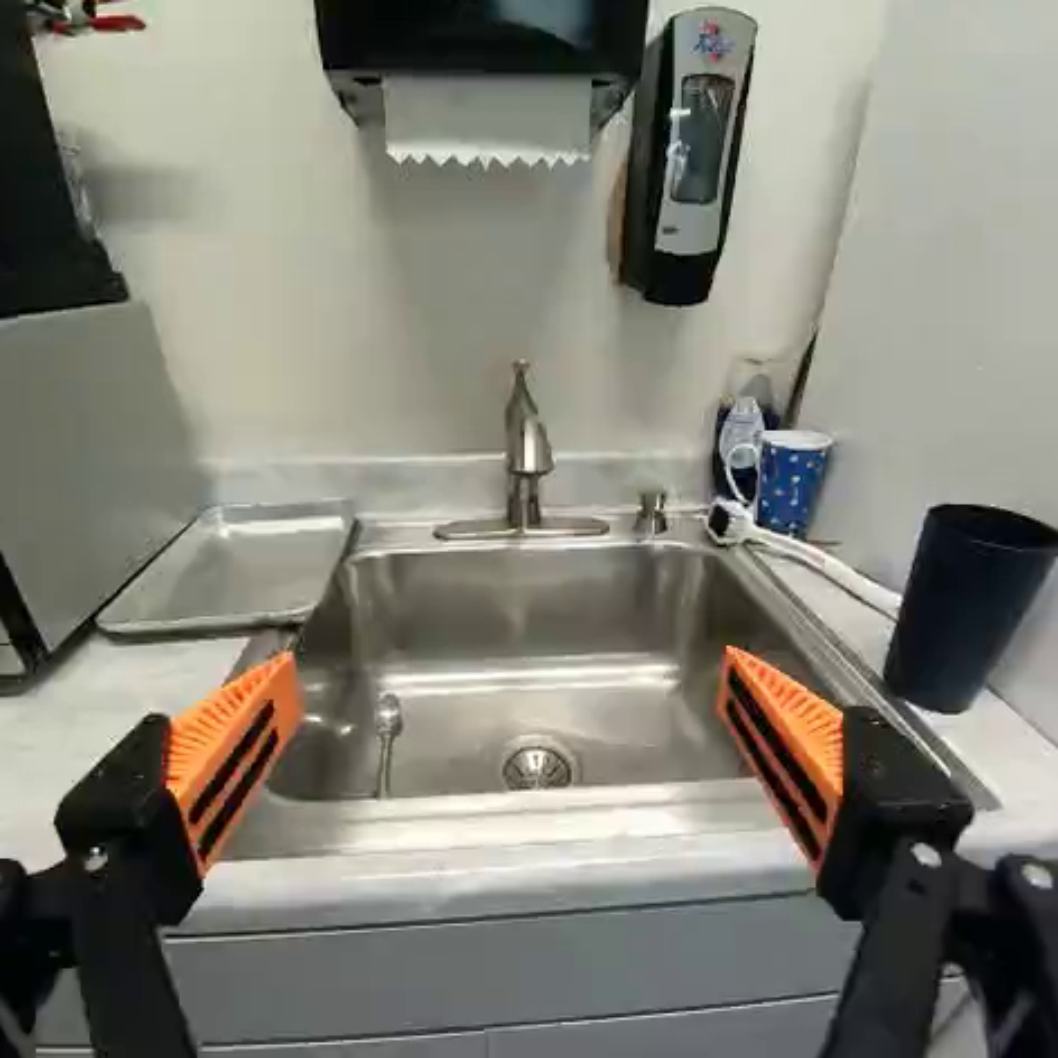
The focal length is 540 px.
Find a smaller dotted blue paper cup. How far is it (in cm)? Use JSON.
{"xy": [794, 453], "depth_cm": 70.5}
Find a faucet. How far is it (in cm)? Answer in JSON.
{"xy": [525, 518], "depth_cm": 78.2}
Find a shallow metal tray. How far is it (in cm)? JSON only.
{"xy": [252, 565], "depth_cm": 71.7}
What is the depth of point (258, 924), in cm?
35.2
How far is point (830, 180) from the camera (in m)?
0.714
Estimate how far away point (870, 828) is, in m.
0.110
